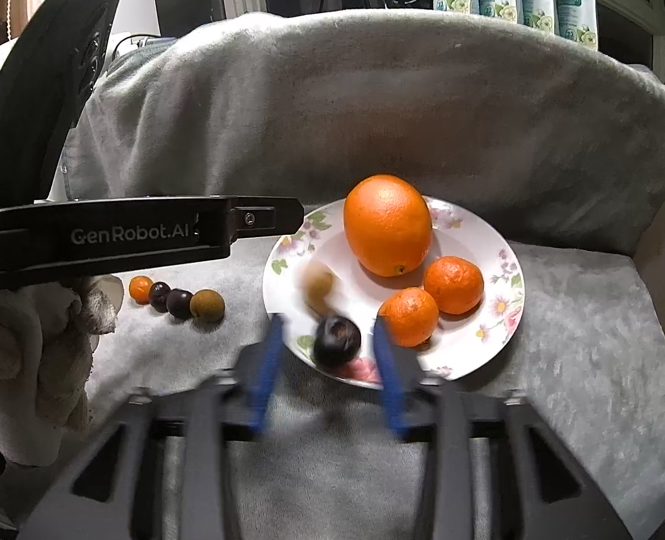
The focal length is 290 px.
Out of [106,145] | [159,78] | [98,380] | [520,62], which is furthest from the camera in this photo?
[106,145]

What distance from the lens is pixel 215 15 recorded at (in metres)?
0.630

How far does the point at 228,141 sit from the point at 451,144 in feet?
0.662

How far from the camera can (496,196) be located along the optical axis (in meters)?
0.218

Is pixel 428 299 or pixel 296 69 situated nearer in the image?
pixel 428 299

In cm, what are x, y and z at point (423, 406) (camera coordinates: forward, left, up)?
(7.4, -2.6, -3.9)

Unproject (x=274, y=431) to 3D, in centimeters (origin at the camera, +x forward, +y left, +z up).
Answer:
(14.4, 3.2, -9.2)

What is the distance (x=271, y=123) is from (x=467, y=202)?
0.184m

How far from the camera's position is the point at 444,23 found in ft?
0.450

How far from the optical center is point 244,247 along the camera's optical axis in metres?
0.263

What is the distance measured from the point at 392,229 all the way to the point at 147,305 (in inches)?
8.53

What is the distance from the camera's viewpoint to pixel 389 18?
5.78 inches

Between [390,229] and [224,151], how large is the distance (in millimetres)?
187

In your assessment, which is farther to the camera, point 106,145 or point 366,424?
point 106,145

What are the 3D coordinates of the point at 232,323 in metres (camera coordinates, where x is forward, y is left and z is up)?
(0.203, 0.073, -0.041)

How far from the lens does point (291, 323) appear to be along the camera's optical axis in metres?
0.170

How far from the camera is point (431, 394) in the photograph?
0.074m

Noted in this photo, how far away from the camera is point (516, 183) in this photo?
0.668 feet

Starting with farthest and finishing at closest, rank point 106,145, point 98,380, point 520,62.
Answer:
point 106,145 → point 98,380 → point 520,62

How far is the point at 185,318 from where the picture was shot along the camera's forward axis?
20.7 centimetres

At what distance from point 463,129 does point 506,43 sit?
8.2 centimetres

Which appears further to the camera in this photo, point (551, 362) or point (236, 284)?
point (236, 284)

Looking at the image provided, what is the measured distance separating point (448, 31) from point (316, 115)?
12.6 cm
